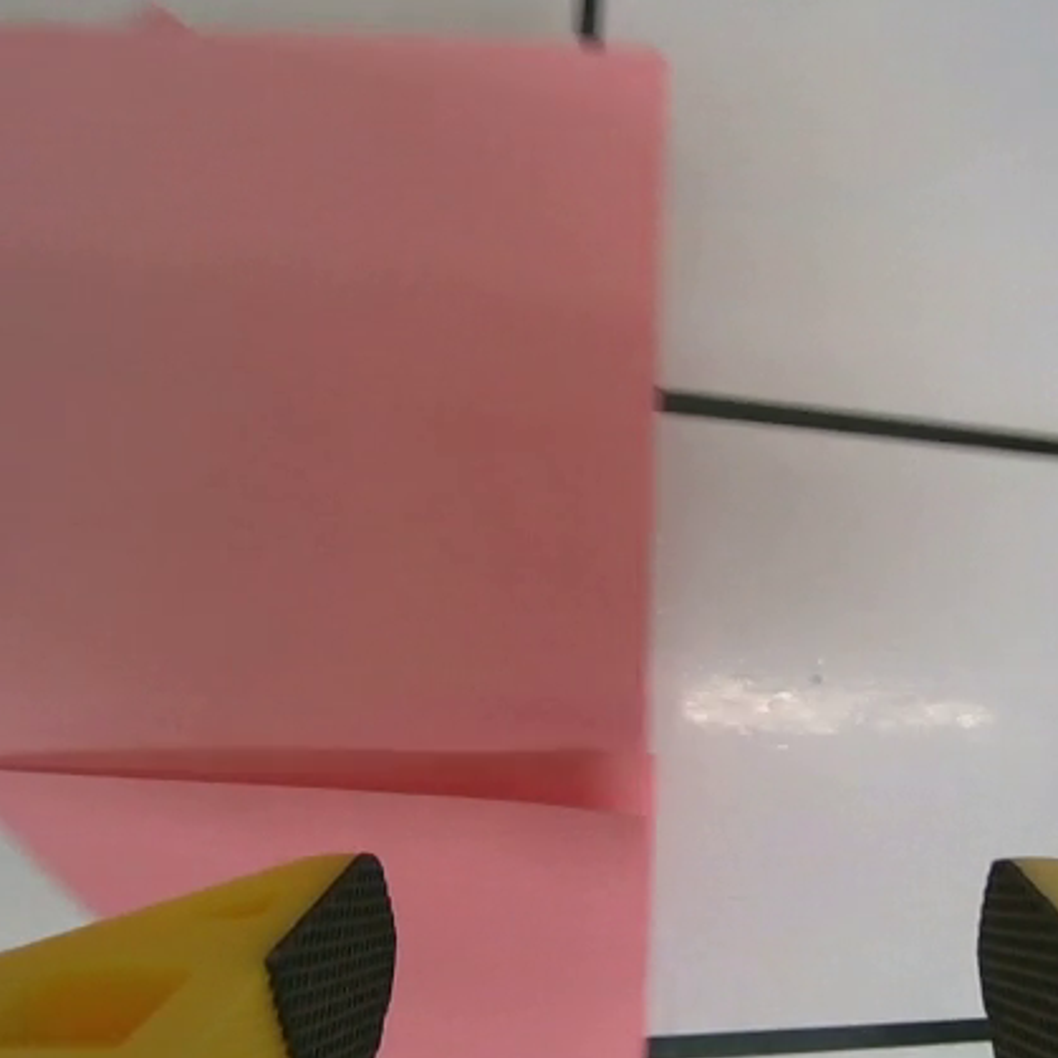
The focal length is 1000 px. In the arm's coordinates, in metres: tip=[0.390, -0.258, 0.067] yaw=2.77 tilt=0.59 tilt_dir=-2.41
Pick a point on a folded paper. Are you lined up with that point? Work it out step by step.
Folded paper: at (299, 407)
Where the gripper would land: (569, 788)
Offset right in the picture: about -0.040 m
Offset up in the picture: about 0.055 m
Picture right, in the arm's axes = (cos(yaw), sin(yaw)) = (cos(2.77), sin(2.77)) = (-0.932, 0.363)
Picture up, in the arm's axes = (-sin(yaw), cos(yaw)) = (-0.363, -0.932)
Move = offset right * picture right + offset up * picture up = -0.040 * (-0.932, 0.363) + 0.055 * (-0.363, -0.932) = (0.017, -0.066) m
New position = tip + move = (0.390, -0.258) + (0.017, -0.066) = (0.407, -0.324) m
Length of the move = sqrt(0.017^2 + (-0.066)^2) = 0.068 m
Lined up (within 0.02 m)? 0.068 >= 0.02, so no
